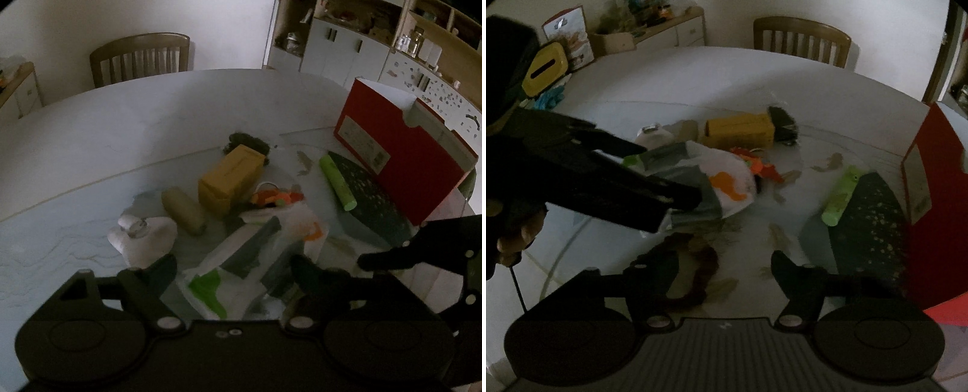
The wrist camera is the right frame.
**Question:** For this image, determine the depth of the orange toy near [763, 168].
A: 8 inches B: 5 inches
**Answer:** A: 8 inches

**Question:** Please report the distance between the lens and the wooden chair near [802, 39].
A: 32 inches B: 8 inches C: 66 inches D: 16 inches
**Answer:** A: 32 inches

**Question:** I want to know how far the green tube near [840, 196] is from the camera.
A: 4 inches B: 8 inches
**Answer:** B: 8 inches

**Question:** Estimate how far from the lens the white bottle near [653, 137] is.
A: 9 inches B: 15 inches
**Answer:** A: 9 inches

**Question:** How much further from the camera does the sideboard near [666, 27] appear to be than the point at [575, 114]?
A: 8 inches B: 13 inches
**Answer:** B: 13 inches

**Question:** How far is the point at [646, 124] from me, looking through this camera?
A: 8 inches B: 5 inches C: 12 inches D: 18 inches
**Answer:** C: 12 inches

**Question:** Estimate the distance that separates the white bottle near [653, 137] and the sideboard near [666, 27].
A: 51 inches B: 31 inches
**Answer:** B: 31 inches

